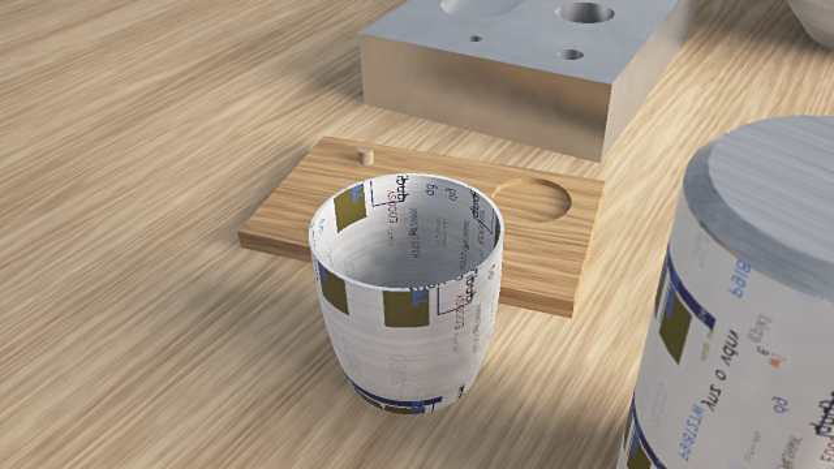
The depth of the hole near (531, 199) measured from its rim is 0.3 cm.
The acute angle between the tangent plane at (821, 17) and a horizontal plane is 51°.
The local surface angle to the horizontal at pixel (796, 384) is 90°.
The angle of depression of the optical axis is 37°.
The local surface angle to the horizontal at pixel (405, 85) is 90°.
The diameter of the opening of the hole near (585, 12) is 3.4 cm.
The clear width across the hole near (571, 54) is 1.3 cm.
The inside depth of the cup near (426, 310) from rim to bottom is 5.5 cm.
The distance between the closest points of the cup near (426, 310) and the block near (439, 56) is 13.5 cm.
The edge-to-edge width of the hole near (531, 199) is 3.7 cm.
